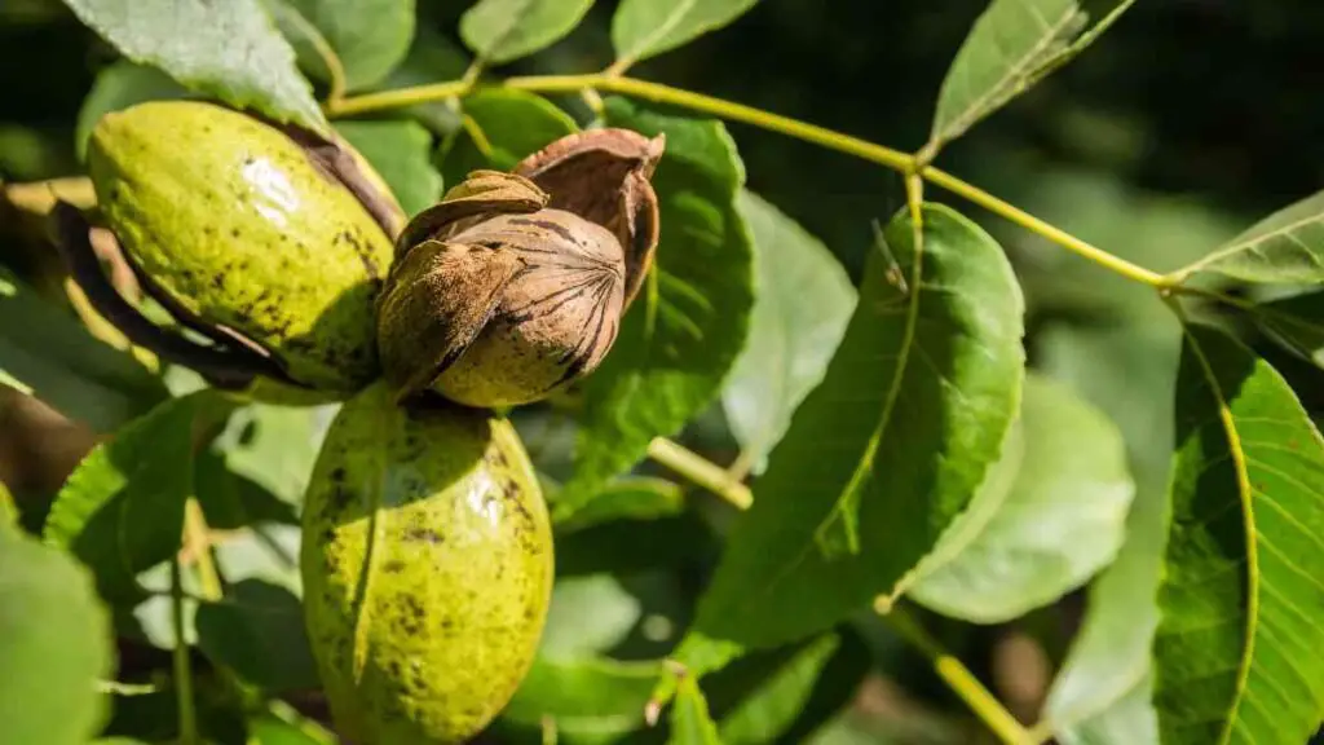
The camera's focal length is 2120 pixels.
The shadowed leaf at <877, 446> and the nut cluster at <360, 260> are 8 cm apart.
In this image, the depth of the nut cluster at <360, 260> is roughly 28 cm.
